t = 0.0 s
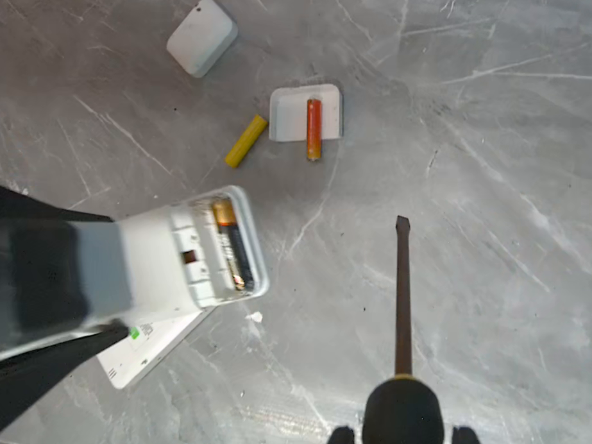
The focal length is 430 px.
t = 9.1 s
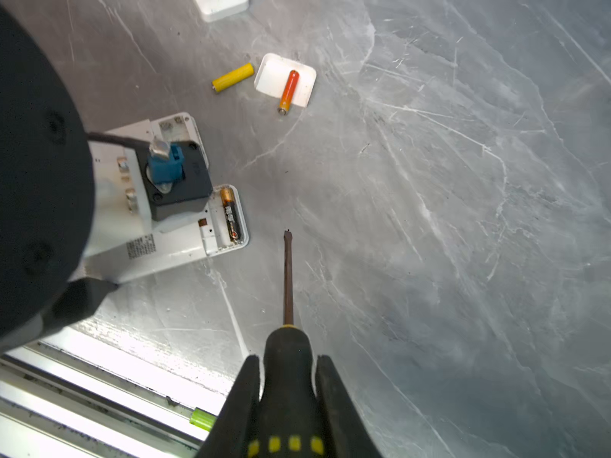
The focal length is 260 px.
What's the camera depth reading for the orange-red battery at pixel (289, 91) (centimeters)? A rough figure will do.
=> 25
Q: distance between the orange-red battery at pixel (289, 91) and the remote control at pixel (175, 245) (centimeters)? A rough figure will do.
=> 17
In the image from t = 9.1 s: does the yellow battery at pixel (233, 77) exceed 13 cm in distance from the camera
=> Yes.
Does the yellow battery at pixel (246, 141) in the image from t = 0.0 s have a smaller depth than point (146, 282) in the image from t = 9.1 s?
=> No.
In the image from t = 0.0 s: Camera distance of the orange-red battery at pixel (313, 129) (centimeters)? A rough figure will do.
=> 32
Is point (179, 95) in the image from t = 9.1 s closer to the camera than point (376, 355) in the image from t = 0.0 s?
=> Yes.
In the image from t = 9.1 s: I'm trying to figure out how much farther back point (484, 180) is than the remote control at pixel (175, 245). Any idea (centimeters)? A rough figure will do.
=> 7
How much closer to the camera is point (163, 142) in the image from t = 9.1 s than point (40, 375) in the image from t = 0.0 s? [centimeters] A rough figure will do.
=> 11
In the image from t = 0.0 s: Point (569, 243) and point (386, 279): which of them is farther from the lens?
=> point (386, 279)
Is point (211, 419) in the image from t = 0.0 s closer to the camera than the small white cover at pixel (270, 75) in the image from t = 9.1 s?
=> No.
